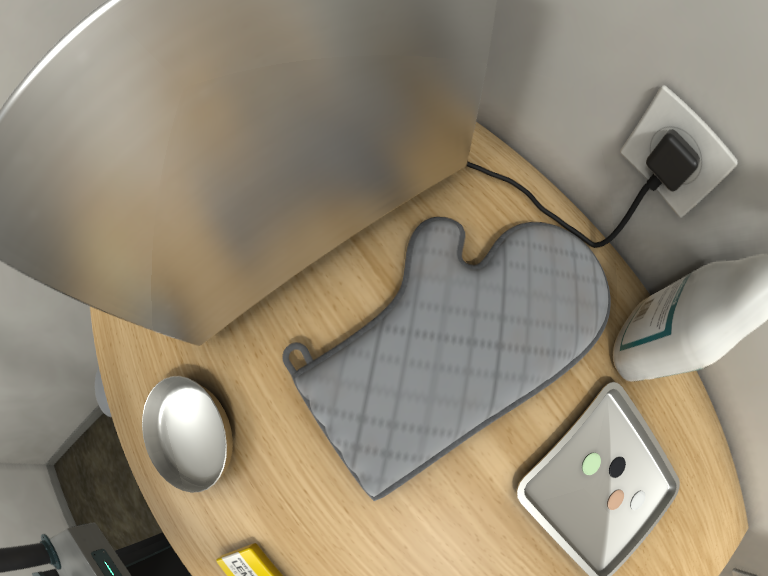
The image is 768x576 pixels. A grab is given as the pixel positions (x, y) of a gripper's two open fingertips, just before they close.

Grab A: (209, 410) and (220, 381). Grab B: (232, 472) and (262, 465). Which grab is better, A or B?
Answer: A

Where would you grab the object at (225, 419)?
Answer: [[220, 434], [246, 433]]

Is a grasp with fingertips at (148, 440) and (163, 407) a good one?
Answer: No

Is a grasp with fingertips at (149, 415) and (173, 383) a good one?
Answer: No

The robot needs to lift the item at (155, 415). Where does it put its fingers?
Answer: [[157, 474], [174, 445]]

